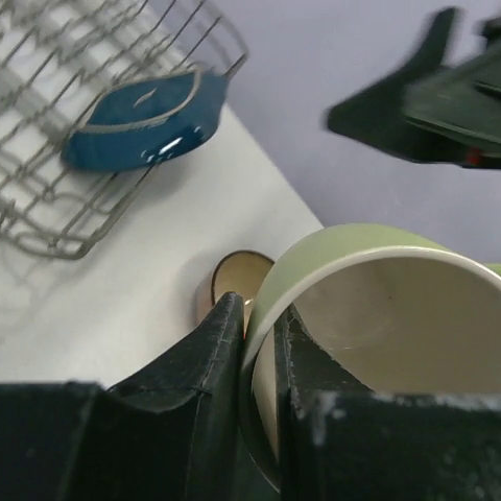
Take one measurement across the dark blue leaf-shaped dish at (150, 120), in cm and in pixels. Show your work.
Real span ≈ 15.7 cm
Opposite edges: (69, 138), (222, 107)
Span in pixels = √((222 - 69)² + (138 - 107)²) = 156 px
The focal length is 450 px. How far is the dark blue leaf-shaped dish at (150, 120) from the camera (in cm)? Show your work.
Depth = focal length × real span / span in pixels = 450 × 15.7 / 156 = 45.3 cm
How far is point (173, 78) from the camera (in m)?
0.492
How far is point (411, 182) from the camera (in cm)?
71.2
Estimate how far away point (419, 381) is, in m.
0.164
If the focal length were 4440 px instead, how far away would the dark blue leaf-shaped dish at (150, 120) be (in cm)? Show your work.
Depth = focal length × real span / span in pixels = 4440 × 15.7 / 156 = 446.8 cm
